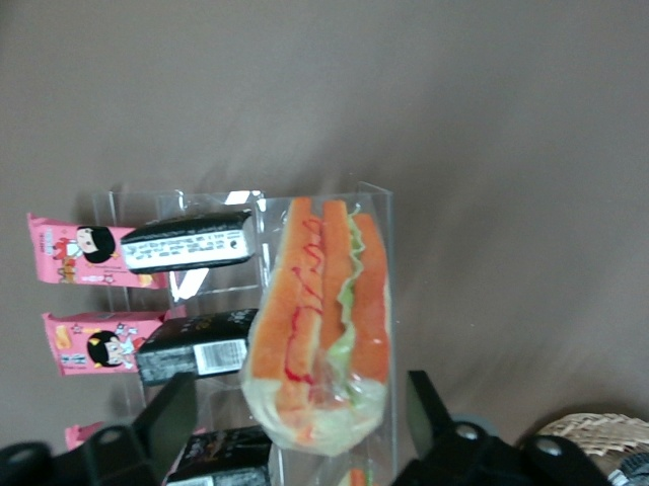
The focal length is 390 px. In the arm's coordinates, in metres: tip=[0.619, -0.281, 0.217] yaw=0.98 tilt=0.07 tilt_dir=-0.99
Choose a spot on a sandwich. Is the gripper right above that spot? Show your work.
Sandwich: at (322, 324)
Spot straight below the gripper: (304, 377)
Offset right in the image: about 0.008 m
Offset up in the image: about 0.024 m
Image right, in the arm's axes = (cos(yaw), sin(yaw)) = (cos(0.98), sin(0.98)) = (0.557, 0.830)
Image up, in the arm's axes = (-sin(yaw), cos(yaw)) = (-0.830, 0.557)
Move = offset right * image right + offset up * image up = 0.008 * (0.557, 0.830) + 0.024 * (-0.830, 0.557) = (-0.015, 0.020) m
Target = tip + move = (0.619, -0.281) + (-0.015, 0.020) = (0.604, -0.261) m
Distance to move = sqrt((-0.015)^2 + 0.020^2) = 0.025 m
Lined up (within 0.02 m)? 0.025 >= 0.02, so no
